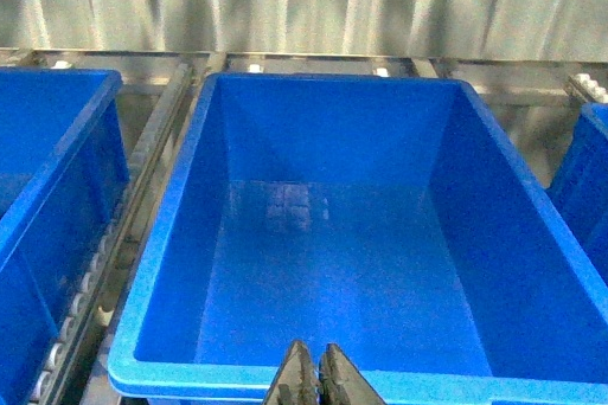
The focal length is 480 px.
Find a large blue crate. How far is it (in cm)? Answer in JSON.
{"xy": [368, 216], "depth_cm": 69.5}
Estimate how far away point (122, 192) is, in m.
0.659
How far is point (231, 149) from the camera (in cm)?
72.7
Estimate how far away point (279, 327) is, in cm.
53.9
